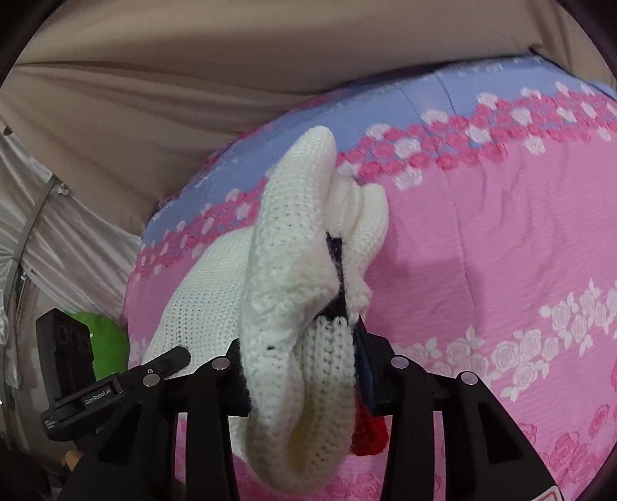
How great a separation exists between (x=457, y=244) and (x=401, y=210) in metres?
0.072

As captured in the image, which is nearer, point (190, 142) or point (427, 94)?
point (427, 94)

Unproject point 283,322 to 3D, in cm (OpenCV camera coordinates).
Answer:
(-0.9, 2.3, 8.4)

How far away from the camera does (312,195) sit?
0.101 meters

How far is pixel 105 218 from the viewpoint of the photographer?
22.63 inches

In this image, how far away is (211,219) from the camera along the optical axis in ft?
1.448

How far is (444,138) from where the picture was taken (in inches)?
9.46

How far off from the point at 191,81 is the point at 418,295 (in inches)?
22.48

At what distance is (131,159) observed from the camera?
0.522 m

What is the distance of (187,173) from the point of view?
67.0 cm

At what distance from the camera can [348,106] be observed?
368 mm

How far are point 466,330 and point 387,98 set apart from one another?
0.365 metres

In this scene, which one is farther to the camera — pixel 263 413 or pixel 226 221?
pixel 226 221

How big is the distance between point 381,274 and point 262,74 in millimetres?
451

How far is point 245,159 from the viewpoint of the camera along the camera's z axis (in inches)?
18.39

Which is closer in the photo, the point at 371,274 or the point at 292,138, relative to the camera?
the point at 371,274

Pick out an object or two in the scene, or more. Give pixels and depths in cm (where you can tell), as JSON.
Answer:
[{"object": "bedspread", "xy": [501, 251], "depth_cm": 16.5}, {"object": "blue band", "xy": [443, 96]}, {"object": "beige cloth wall", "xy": [192, 77], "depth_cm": 35.1}]

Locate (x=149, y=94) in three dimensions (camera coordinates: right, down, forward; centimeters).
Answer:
(-36.8, -37.9, 35.3)
